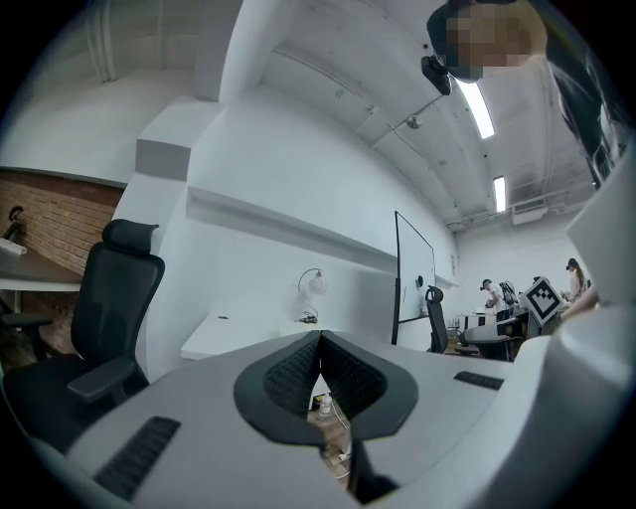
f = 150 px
| shallower of the point at 368,294 and the point at 299,301 | point at 299,301 |
| Distance (the point at 415,157, the point at 299,301) (meters) | 2.67 |
| the point at 406,265-to-point at 415,157 depth gap (meters) | 0.76 |
